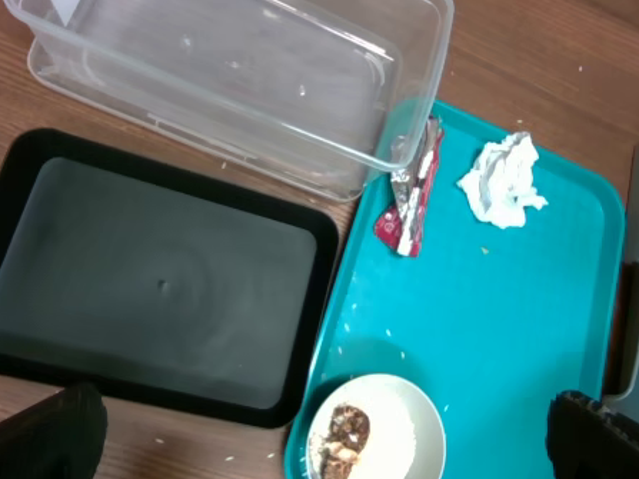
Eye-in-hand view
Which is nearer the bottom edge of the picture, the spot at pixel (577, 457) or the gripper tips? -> the spot at pixel (577, 457)
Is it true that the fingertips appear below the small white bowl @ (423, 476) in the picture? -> no
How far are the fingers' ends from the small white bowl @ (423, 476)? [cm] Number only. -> 35.0
